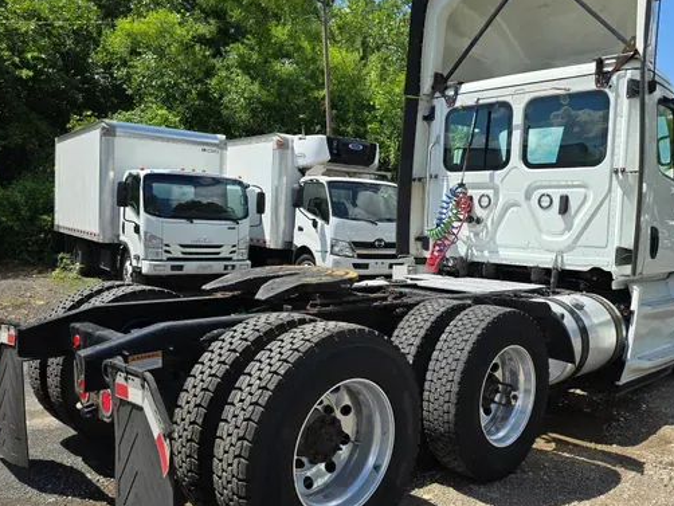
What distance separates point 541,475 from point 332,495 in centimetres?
162

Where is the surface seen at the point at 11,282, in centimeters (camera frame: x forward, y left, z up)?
(1368, 683, -63)

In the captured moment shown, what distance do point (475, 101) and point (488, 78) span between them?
0.78 metres

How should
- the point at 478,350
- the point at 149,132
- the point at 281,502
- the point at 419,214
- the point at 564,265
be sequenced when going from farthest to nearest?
the point at 149,132
the point at 419,214
the point at 564,265
the point at 478,350
the point at 281,502

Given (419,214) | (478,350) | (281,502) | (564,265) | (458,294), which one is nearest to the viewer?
(281,502)

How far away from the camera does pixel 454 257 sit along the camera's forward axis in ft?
20.1

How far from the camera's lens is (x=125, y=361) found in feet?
9.40

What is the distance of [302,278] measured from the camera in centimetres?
376

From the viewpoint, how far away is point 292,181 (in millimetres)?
13503

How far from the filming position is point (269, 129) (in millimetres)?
21736

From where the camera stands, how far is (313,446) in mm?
2833

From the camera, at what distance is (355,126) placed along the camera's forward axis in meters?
22.6

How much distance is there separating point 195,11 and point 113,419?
24029 millimetres

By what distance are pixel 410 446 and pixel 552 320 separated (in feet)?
5.99

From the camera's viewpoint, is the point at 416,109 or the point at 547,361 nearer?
the point at 547,361

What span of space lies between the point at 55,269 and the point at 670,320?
14.6 m

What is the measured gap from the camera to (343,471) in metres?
2.97

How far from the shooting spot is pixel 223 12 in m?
24.2

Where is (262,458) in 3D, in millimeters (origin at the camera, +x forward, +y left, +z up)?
(2436, 286, -792)

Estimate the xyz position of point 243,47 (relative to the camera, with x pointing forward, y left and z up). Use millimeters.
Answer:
(21598, 3108, 6881)

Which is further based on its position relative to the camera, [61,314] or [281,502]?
[61,314]

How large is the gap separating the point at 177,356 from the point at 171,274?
8.76m

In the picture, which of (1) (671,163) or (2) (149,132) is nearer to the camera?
(1) (671,163)
